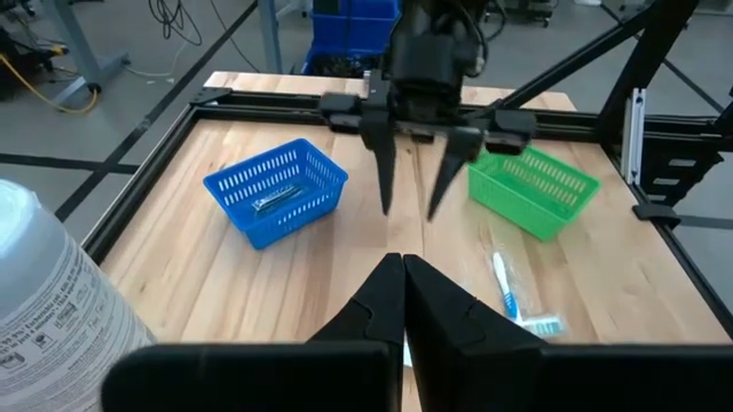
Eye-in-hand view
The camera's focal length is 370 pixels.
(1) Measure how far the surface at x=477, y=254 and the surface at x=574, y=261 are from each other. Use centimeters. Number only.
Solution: 12.5
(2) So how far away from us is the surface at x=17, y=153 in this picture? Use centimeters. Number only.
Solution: 185.3
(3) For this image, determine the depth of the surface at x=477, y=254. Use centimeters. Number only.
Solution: 47.2
